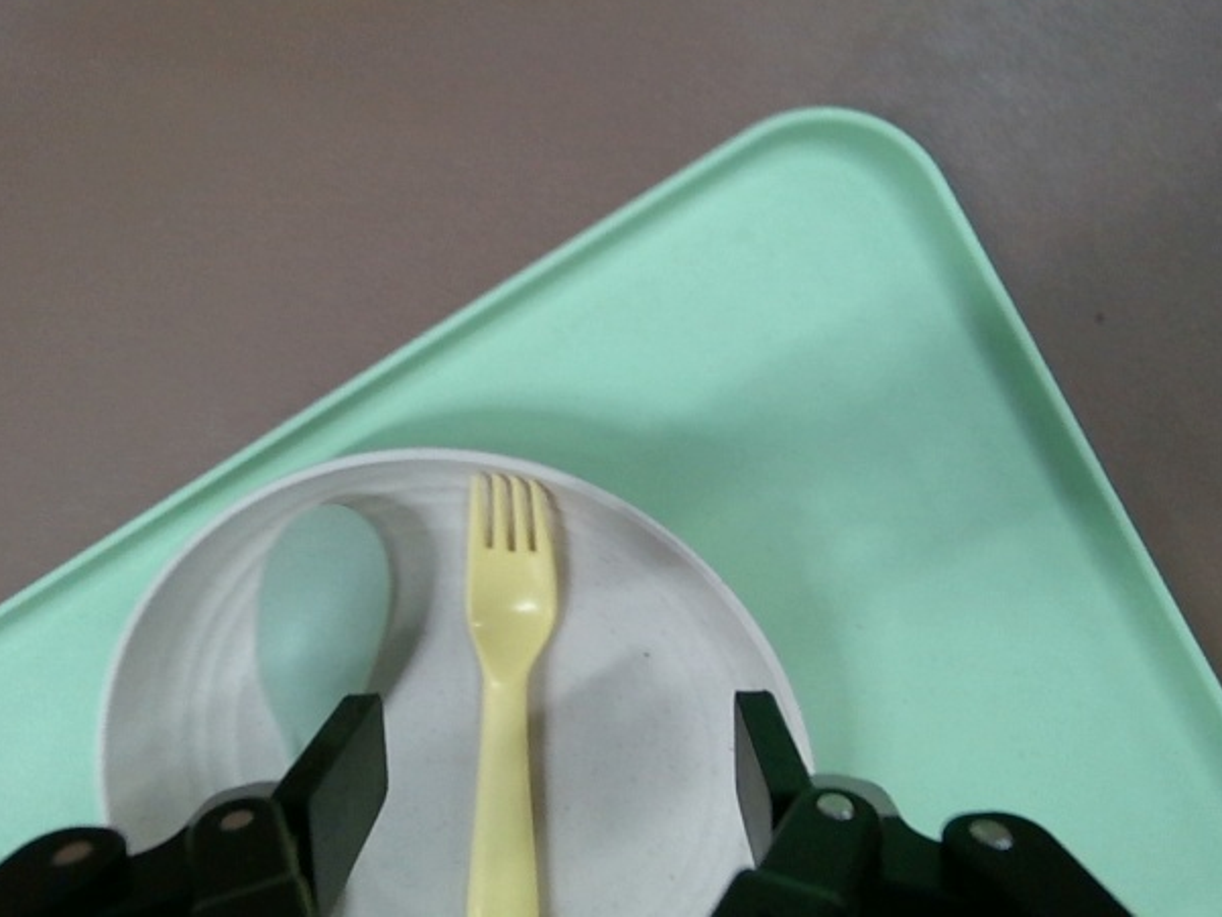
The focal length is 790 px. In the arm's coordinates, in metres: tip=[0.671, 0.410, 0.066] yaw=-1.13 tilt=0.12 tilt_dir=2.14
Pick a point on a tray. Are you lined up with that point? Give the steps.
Tray: at (783, 356)
Where the gripper would land: (596, 614)
Error right in the image ≈ 0.051 m
Error up in the image ≈ 0.072 m
Image right, in the arm's axes = (cos(yaw), sin(yaw)) = (cos(-1.13), sin(-1.13)) = (0.427, -0.904)
Image up, in the arm's axes = (-sin(yaw), cos(yaw)) = (0.904, 0.427)
Move = error right · image right + error up · image up = 0.051 · (0.427, -0.904) + 0.072 · (0.904, 0.427) = (0.087, -0.015) m
New position = tip + move = (0.671, 0.410) + (0.087, -0.015) = (0.758, 0.395) m
Distance to move = √(0.087² + (-0.015)²) = 0.088 m
Lined up (within 0.02 m)? 0.088 ≥ 0.02, so no
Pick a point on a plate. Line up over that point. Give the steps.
Plate: at (649, 657)
Where the gripper would land: (596, 614)
Error right in the image ≈ 0.014 m
Error up in the image ≈ -0.012 m
Image right, in the arm's axes = (cos(yaw), sin(yaw)) = (cos(-1.13), sin(-1.13)) = (0.427, -0.904)
Image up, in the arm's axes = (-sin(yaw), cos(yaw)) = (0.904, 0.427)
Move = error right · image right + error up · image up = 0.014 · (0.427, -0.904) + (-0.012) · (0.904, 0.427) = (-0.005, -0.018) m
New position = tip + move = (0.671, 0.410) + (-0.005, -0.018) = (0.666, 0.392) m
Distance to move = √((-0.005)² + (-0.018)²) = 0.019 m
Already lined up (within 0.02 m)? 0.019 < 0.02, so yes
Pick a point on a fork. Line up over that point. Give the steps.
Fork: at (509, 545)
Where the gripper would land: (596, 614)
Error right in the image ≈ -0.023 m
Error up in the image ≈ 0.022 m
Image right, in the arm's axes = (cos(yaw), sin(yaw)) = (cos(-1.13), sin(-1.13)) = (0.427, -0.904)
Image up, in the arm's axes = (-sin(yaw), cos(yaw)) = (0.904, 0.427)
Move = error right · image right + error up · image up = -0.023 · (0.427, -0.904) + 0.022 · (0.904, 0.427) = (0.010, 0.030) m
New position = tip + move = (0.671, 0.410) + (0.010, 0.030) = (0.681, 0.440) m
Distance to move = √(0.010² + 0.030²) = 0.032 m
Already lined up (within 0.02 m)? 0.032 ≥ 0.02, so no
